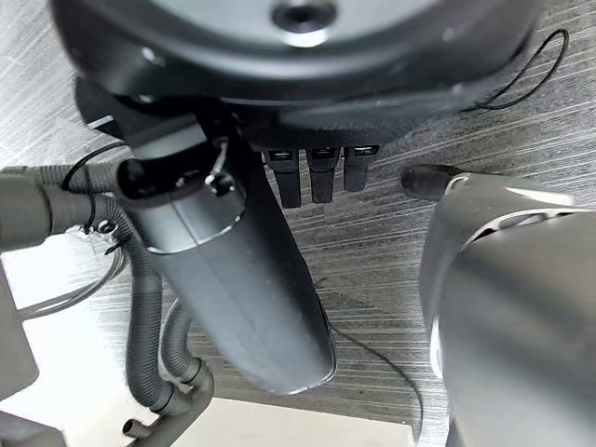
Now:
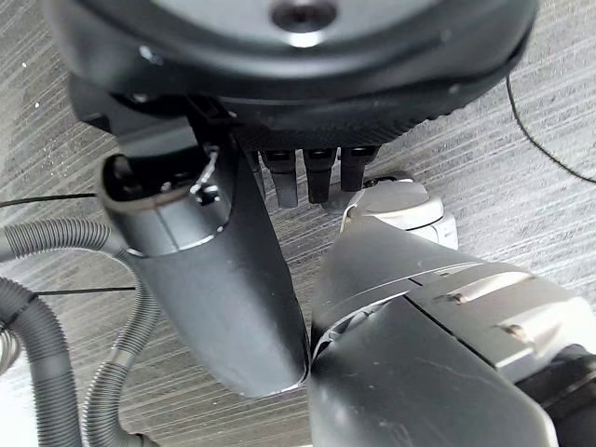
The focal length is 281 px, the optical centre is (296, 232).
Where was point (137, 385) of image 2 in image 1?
hidden
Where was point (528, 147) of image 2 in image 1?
out of view
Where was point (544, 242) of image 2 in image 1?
out of view
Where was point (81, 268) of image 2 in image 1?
hidden
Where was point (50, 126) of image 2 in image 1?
hidden
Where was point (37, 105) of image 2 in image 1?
hidden
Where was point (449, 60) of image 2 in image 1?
on the gripper
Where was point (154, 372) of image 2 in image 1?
hidden
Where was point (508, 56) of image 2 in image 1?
on the gripper
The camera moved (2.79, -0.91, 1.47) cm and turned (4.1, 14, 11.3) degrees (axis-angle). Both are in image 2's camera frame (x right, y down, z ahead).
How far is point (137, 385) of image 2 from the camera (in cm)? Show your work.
In image 1: hidden, so can't triangulate
Depth ≈ 84.8 cm
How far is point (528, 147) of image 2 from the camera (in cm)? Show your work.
In image 1: out of view, so can't triangulate
Depth ≈ 52.5 cm
